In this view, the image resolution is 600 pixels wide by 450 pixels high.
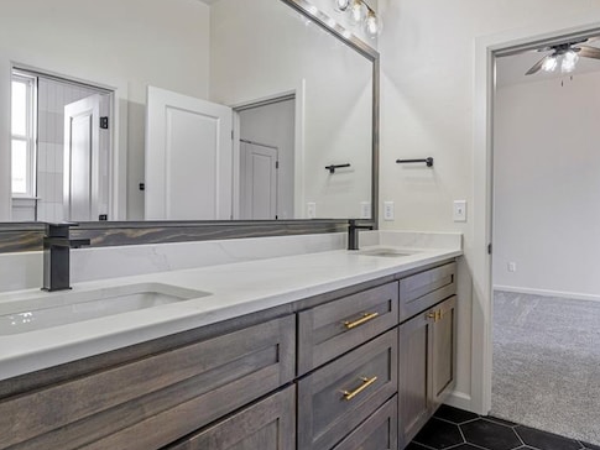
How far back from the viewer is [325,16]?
85.3 inches

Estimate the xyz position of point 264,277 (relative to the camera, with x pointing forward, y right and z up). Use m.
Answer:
(1.28, -0.11, -0.16)

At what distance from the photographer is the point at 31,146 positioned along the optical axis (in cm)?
116

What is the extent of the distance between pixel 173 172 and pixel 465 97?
5.25ft

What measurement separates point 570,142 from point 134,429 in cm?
543

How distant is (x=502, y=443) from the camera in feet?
6.04

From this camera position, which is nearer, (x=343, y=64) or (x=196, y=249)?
(x=196, y=249)

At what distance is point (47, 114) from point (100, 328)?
2.52 feet

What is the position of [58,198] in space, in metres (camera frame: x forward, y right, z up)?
(1.21, -0.68, 0.08)

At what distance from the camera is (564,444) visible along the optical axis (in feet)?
5.91

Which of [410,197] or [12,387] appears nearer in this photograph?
[12,387]

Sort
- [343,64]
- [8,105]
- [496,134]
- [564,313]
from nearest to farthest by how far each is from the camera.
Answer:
[8,105] < [343,64] < [564,313] < [496,134]

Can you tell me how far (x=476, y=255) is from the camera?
213 centimetres

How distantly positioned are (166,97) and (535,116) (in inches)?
194

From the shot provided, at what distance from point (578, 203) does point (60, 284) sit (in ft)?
17.3

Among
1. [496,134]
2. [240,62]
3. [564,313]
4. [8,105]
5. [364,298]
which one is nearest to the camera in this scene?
[8,105]

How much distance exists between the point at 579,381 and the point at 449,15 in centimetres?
240

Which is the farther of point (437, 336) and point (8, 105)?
point (437, 336)

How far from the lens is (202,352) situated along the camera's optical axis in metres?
0.85

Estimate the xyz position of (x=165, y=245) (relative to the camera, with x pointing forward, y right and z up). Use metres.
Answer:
(1.44, -0.46, -0.07)

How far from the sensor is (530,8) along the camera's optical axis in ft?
6.49

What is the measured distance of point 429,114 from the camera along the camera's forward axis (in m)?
2.29

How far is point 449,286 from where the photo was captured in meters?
2.09
